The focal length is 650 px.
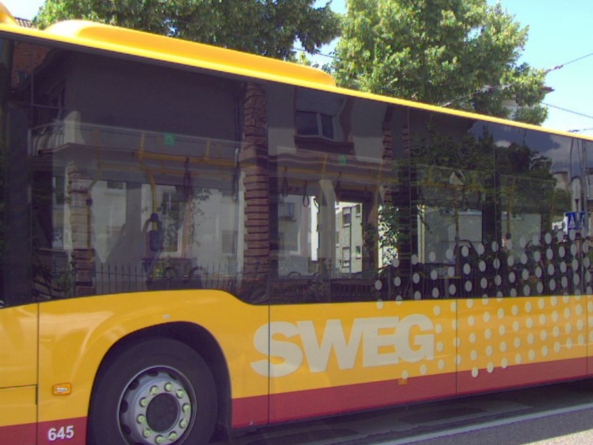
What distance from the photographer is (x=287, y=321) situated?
487 centimetres

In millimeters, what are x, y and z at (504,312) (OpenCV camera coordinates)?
(1989, 844, 6535)

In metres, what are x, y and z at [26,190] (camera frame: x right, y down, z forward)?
(-1.63, -0.19, 3.74)

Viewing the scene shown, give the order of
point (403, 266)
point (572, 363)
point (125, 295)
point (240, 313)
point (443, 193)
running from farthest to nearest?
point (443, 193), point (572, 363), point (403, 266), point (240, 313), point (125, 295)

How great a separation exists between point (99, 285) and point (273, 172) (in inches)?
124

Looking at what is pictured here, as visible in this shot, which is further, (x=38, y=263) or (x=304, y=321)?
(x=304, y=321)

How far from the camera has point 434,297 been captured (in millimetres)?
5936

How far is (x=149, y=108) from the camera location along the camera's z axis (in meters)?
4.16

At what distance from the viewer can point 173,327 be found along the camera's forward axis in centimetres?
494

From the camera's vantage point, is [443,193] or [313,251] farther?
[443,193]

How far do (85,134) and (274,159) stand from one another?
2221mm

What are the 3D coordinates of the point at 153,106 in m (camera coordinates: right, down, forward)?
(-0.94, -0.73, 4.18)

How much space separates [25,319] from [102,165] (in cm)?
297

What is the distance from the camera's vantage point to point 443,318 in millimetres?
5980

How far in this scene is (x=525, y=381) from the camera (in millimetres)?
7838

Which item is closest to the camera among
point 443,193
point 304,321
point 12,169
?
point 12,169

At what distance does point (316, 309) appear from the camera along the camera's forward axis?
5.05 metres

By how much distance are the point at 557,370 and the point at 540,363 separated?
0.24 metres

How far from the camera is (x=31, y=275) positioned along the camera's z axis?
368 cm

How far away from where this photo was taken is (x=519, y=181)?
10.0 m

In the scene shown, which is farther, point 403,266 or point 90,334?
point 403,266

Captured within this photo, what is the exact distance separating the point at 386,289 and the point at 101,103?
106 inches

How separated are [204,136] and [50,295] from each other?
82.9 inches
